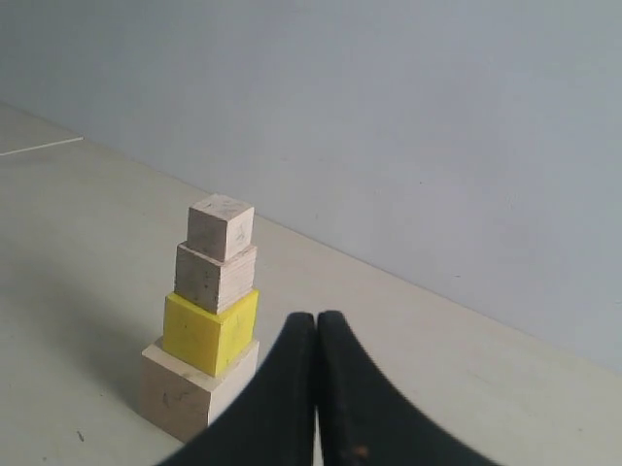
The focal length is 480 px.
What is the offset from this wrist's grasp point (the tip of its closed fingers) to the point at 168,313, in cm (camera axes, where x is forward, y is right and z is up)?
(31.2, -12.8, -5.5)

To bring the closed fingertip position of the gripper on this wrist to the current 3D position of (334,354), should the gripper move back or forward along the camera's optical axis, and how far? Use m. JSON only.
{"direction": "back", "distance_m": 0.027}

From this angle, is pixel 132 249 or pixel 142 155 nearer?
pixel 132 249

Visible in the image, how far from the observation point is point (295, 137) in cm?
81.6

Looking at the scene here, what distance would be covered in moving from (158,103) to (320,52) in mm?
385

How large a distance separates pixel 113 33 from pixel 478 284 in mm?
839

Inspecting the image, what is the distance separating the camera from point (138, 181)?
963mm

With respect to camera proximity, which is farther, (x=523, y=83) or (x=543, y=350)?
(x=543, y=350)

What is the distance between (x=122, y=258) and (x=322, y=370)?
0.675 meters

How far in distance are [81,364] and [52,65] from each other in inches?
33.12

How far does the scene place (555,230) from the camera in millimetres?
644

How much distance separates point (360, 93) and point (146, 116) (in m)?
0.490

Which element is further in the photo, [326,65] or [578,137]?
[326,65]

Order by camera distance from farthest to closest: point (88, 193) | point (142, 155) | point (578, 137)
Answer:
point (142, 155) → point (88, 193) → point (578, 137)

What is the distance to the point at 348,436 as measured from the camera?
0.221ft

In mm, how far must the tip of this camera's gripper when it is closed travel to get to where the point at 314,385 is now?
20

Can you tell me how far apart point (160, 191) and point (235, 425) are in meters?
0.911

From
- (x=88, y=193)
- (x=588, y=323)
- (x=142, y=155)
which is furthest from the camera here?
(x=142, y=155)

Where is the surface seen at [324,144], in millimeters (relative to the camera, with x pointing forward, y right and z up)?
(791, 24, 116)

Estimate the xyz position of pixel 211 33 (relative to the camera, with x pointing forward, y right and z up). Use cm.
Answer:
(84.5, -17.2, 31.8)

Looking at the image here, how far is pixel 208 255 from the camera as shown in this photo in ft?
1.322

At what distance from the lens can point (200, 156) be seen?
0.947 meters

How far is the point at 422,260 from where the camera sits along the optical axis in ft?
2.494

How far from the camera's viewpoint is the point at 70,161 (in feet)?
3.251

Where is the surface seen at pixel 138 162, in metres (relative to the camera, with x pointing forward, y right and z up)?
(1.040, -0.370, 0.112)

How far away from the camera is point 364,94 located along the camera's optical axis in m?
0.728

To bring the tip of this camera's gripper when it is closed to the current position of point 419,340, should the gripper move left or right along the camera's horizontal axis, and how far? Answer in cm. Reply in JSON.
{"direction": "right", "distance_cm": 14.8}
